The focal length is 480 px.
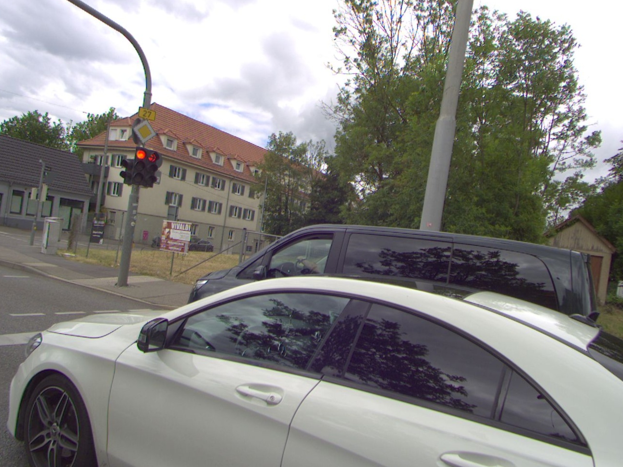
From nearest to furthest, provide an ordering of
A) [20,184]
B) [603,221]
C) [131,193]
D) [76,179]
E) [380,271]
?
[380,271] → [603,221] → [20,184] → [76,179] → [131,193]

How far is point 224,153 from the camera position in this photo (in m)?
59.8

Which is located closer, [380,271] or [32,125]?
[380,271]

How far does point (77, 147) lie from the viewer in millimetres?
53152

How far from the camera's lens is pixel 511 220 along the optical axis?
11.7 metres

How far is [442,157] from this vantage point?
31.3 ft

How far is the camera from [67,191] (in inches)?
1664

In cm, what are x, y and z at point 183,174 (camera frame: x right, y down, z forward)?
(-1436, -632, 5371)

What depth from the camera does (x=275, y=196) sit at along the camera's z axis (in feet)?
140

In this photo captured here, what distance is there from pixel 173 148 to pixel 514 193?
46958mm

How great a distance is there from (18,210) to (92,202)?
1053 centimetres

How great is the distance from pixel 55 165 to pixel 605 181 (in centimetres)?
4269

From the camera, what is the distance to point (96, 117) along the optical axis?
6281 centimetres

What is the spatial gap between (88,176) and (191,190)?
11.0m

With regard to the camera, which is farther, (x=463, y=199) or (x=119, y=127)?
(x=119, y=127)

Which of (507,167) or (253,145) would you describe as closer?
(507,167)

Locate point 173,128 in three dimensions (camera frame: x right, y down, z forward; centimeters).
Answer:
(-1595, -1165, 5551)

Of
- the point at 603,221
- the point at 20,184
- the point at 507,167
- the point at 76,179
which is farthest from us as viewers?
the point at 76,179

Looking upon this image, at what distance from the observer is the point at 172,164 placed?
52.2m

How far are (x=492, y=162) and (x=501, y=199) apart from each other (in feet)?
3.48

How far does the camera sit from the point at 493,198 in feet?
37.6

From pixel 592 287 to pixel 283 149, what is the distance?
40.9 meters

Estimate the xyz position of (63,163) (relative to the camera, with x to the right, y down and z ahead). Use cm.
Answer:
(-2299, -621, 4455)
